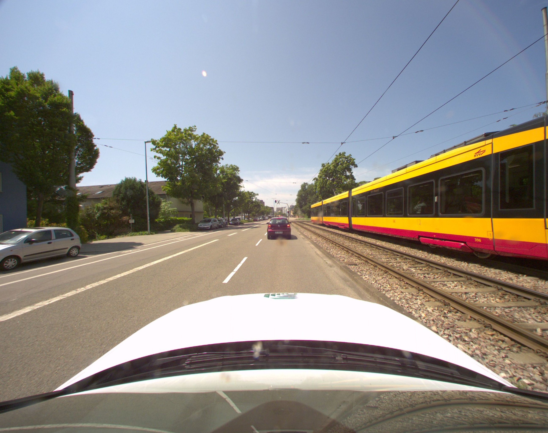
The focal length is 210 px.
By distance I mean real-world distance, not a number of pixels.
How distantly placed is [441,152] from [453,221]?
8.30 ft

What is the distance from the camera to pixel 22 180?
47.3 feet

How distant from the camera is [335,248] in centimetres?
939

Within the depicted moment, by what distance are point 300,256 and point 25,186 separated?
66.6ft

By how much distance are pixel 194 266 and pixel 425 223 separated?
825 cm

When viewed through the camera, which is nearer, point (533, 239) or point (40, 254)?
point (533, 239)

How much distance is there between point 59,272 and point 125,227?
754 inches

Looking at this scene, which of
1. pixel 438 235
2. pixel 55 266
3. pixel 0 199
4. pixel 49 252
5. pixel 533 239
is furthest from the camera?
pixel 0 199

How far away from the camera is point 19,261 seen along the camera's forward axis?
26.3ft

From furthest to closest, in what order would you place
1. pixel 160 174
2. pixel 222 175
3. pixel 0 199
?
pixel 222 175, pixel 160 174, pixel 0 199

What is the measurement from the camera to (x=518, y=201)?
14.9ft

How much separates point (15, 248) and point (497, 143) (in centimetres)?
1601

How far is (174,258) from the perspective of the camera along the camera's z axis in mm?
7850

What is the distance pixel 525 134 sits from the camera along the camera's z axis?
448 centimetres

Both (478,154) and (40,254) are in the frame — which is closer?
(478,154)

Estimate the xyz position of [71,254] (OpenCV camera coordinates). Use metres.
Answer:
(-10.14, 1.89, 10.09)

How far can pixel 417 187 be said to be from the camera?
8.00 meters

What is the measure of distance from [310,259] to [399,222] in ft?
16.3

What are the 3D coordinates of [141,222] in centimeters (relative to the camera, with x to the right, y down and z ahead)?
(-1589, 78, 2384)

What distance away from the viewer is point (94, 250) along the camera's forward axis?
1241cm

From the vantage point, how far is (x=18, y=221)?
1414cm

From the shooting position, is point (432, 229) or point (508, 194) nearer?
point (508, 194)

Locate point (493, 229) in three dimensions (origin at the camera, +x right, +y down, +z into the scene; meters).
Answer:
(5.39, 0.36, 5.12)
